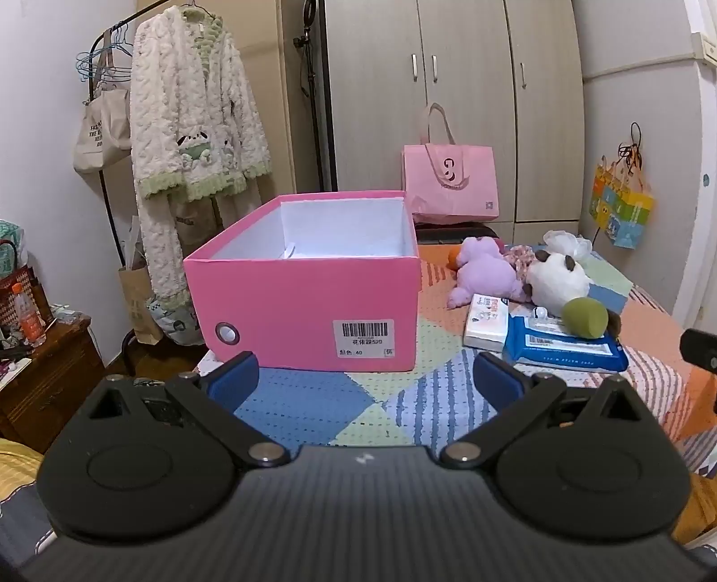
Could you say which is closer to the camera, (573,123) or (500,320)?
(500,320)

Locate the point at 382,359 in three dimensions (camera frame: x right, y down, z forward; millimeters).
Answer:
(21, 61, 290)

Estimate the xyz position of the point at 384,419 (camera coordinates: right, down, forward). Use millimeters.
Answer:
(20, 101, 248)

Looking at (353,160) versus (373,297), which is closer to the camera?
(373,297)

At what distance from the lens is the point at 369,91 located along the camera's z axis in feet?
3.360

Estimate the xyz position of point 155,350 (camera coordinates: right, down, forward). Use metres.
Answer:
(-1.022, 0.311, 1.443)

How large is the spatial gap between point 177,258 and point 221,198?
375 millimetres

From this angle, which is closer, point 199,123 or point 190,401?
point 190,401

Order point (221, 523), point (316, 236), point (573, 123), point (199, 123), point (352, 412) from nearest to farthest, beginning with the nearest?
point (221, 523), point (352, 412), point (316, 236), point (199, 123), point (573, 123)

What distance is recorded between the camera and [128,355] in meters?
1.279

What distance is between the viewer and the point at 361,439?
0.764ft

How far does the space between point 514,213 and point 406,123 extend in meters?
0.558

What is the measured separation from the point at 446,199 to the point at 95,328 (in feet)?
4.899

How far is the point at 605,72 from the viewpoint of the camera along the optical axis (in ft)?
2.668

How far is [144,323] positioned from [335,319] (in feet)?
4.245

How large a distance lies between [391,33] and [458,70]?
0.277m

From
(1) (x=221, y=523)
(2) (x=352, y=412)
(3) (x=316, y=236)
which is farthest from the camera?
(3) (x=316, y=236)

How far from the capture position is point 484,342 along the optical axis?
30.8cm

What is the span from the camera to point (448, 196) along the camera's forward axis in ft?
3.453

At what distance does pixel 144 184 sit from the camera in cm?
69.9

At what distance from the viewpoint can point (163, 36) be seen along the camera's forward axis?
0.609m

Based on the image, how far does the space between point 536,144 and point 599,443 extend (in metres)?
1.366

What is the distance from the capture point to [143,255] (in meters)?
1.213
